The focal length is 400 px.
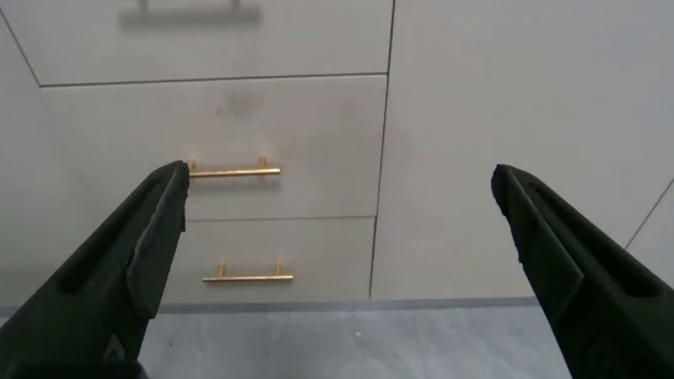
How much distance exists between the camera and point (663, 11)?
17.63 inches

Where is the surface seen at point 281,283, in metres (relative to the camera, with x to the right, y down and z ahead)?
(-0.107, 0.180, 0.767)

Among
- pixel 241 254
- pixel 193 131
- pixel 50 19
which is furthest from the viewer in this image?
pixel 241 254

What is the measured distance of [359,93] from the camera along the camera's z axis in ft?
1.603

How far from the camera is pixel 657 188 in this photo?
643mm

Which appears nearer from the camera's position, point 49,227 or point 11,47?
point 11,47

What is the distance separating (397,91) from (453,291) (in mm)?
487

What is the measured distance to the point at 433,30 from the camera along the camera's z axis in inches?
17.38

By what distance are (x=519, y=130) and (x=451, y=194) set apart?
5.27 inches

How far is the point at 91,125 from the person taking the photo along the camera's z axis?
495 mm

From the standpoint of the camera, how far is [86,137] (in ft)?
1.667

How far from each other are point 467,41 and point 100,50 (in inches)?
16.10

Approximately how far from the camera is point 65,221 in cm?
61.9

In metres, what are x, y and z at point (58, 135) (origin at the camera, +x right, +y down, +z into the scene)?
(-0.366, -0.071, 0.503)

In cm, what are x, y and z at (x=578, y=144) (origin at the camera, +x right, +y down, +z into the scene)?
(33.1, -6.3, 56.9)

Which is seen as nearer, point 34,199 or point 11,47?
point 11,47

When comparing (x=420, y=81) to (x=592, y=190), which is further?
(x=592, y=190)

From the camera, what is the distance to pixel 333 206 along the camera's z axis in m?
0.623

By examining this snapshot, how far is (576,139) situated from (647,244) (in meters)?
0.340

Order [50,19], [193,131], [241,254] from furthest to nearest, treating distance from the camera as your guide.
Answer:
[241,254], [193,131], [50,19]

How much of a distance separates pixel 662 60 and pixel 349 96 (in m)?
0.368

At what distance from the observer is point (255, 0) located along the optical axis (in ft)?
1.329

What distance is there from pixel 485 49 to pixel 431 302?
0.527 m
